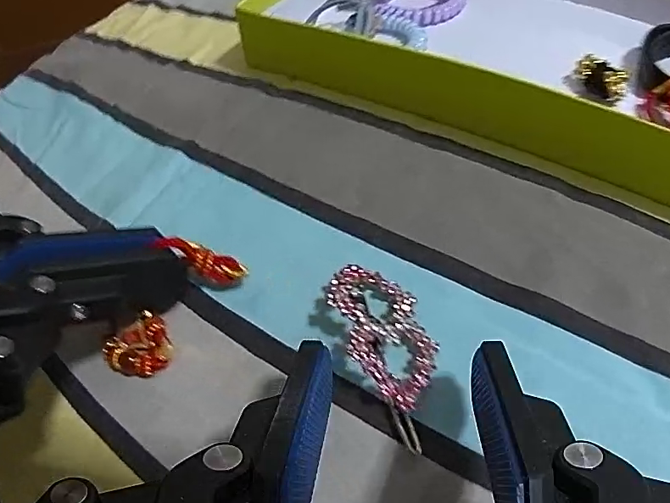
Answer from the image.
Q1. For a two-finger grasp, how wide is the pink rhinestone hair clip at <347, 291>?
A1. 2.1cm.

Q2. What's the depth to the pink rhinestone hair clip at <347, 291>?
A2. 15.8cm.

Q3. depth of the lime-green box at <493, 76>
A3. 17.9cm.

